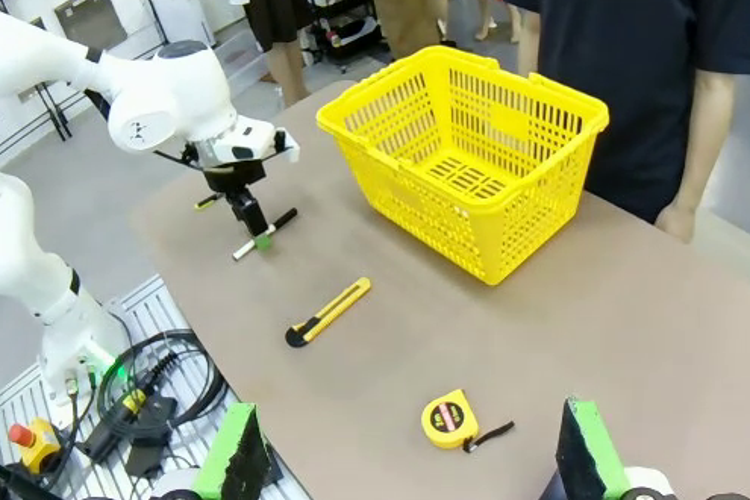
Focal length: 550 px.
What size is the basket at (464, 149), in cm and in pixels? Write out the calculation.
Physical size ≈ 37.1 cm
Edges: (371, 78), (574, 213)
Size in the image = √((574 − 371)² + (213 − 78)²) = 244 px
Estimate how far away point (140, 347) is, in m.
0.945
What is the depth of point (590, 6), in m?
0.736
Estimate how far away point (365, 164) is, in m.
0.764
